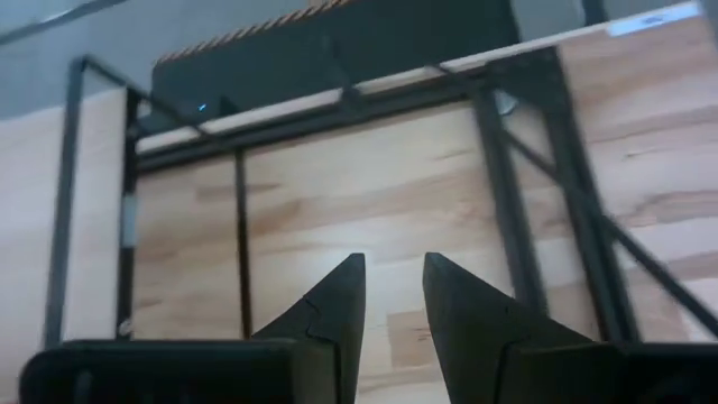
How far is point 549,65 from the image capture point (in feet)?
1.018

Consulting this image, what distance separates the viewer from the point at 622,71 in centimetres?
30.5

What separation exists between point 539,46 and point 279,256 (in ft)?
1.013

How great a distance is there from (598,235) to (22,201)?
417mm

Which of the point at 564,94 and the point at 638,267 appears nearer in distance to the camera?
the point at 638,267

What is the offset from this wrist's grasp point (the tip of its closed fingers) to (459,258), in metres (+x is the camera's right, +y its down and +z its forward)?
(0.074, 0.028, 0.202)

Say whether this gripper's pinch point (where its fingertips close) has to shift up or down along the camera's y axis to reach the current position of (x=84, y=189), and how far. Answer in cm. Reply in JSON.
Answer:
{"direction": "up", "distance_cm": 2.8}

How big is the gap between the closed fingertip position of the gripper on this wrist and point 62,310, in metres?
0.183

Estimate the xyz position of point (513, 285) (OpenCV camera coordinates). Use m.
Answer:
(0.125, 0.066, 0.296)

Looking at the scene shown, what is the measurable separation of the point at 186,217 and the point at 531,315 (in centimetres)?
39.1

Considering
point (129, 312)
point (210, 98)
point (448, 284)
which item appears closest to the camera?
point (448, 284)

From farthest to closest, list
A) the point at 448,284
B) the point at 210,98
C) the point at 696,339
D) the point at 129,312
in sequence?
the point at 210,98
the point at 696,339
the point at 129,312
the point at 448,284

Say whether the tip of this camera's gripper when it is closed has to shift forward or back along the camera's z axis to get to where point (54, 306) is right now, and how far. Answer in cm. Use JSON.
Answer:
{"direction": "forward", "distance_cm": 7.5}

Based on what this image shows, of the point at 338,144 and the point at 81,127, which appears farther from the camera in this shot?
the point at 338,144

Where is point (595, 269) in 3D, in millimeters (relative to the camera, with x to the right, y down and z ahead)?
(176, 49, 271)

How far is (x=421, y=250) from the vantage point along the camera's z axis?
0.321m

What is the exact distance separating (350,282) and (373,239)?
0.251 meters

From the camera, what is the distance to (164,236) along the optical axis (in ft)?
1.291

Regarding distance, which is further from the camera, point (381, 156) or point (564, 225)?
point (381, 156)

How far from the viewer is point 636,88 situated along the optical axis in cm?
30.0

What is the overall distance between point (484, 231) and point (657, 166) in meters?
0.141

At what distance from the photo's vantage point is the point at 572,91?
1.021 feet

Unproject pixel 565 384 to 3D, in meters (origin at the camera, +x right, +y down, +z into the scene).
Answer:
(0.025, 0.022, 0.044)

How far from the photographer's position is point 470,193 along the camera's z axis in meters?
0.320

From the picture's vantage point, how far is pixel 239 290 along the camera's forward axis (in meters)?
0.357

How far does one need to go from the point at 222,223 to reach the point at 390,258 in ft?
0.591

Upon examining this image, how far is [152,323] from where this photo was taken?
0.375m
